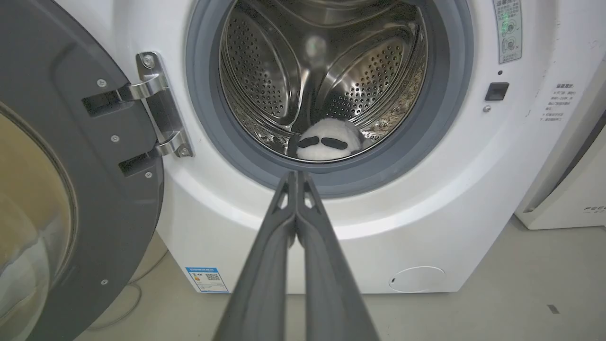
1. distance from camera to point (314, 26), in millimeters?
Close to 565 millimeters.
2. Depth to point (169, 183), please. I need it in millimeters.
Close to 352 millimeters.
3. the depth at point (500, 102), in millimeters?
Looks like 278 millimeters.
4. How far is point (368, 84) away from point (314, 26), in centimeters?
It comes to 21.1 centimeters.
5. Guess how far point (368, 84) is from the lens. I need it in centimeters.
It's 64.6 centimeters away.
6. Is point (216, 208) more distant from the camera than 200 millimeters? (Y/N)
Y
